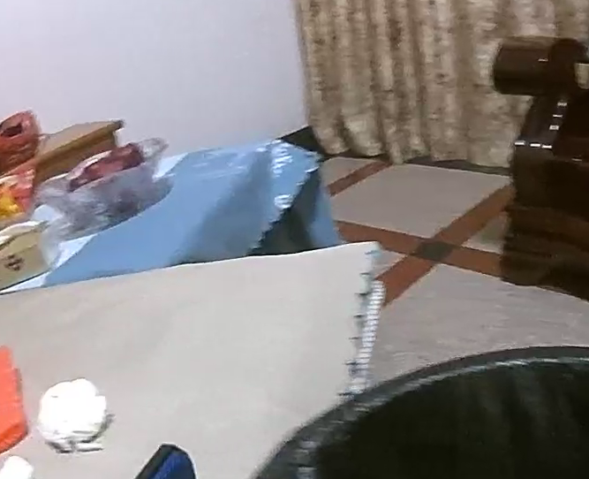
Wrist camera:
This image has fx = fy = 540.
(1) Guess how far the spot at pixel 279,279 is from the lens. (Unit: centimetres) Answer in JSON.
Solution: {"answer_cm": 57.4}
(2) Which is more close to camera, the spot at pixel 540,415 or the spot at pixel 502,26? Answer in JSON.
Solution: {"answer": "spot at pixel 540,415"}
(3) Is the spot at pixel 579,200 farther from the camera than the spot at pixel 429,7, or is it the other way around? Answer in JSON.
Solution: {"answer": "spot at pixel 429,7"}
